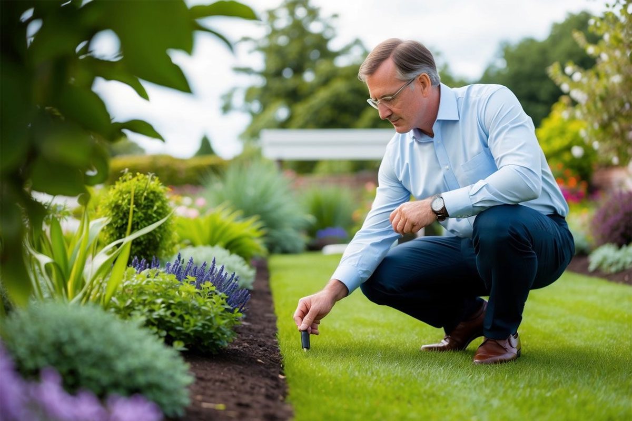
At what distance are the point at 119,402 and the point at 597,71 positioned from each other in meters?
6.74

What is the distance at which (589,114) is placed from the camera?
6.73m

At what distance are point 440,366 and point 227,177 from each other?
6.89m

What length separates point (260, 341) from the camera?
294 centimetres

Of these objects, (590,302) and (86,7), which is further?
(590,302)

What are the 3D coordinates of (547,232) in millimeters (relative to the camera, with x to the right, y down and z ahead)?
(988, 95, 2771)

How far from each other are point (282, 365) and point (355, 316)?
1.69 m

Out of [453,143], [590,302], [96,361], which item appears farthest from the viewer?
[590,302]

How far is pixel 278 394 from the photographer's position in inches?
80.0

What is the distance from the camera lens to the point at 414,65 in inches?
111

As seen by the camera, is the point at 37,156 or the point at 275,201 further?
the point at 275,201

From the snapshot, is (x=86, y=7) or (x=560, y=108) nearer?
(x=86, y=7)

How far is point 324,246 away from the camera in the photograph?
11047 mm

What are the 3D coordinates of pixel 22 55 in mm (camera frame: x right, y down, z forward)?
(-753, -399, 1673)

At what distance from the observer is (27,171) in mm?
1777

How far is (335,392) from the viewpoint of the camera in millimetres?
2047

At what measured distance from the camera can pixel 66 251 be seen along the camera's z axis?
2.51m

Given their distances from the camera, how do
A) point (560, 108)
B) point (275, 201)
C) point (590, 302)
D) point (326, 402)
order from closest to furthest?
point (326, 402) → point (590, 302) → point (275, 201) → point (560, 108)

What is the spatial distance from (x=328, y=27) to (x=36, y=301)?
27532 mm

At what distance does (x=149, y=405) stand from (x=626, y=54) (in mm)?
5645

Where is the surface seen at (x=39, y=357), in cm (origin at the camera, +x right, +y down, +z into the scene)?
(-66, 35, 154)

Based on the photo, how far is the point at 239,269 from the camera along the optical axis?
430 centimetres

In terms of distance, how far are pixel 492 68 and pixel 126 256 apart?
31452mm
